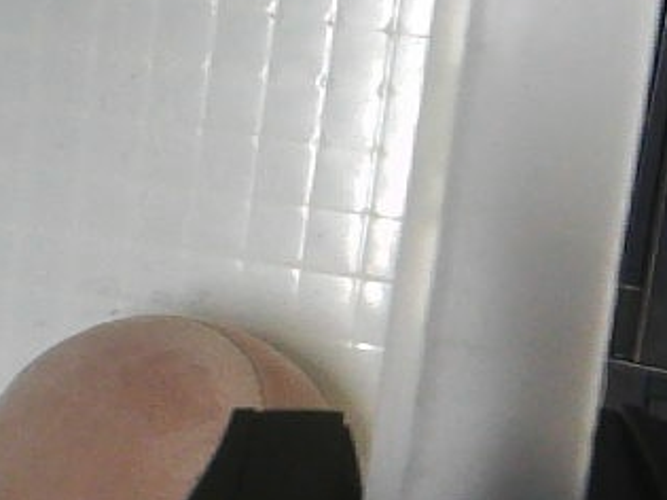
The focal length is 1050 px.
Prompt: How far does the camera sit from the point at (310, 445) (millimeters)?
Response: 108 millimeters

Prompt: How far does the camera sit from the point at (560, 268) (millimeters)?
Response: 89 millimeters

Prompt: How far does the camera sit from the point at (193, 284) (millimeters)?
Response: 319 millimeters

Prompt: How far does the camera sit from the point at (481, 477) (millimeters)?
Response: 92 millimeters

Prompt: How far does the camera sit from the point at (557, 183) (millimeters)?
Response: 88 millimeters

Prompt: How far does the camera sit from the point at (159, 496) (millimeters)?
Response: 245 millimeters

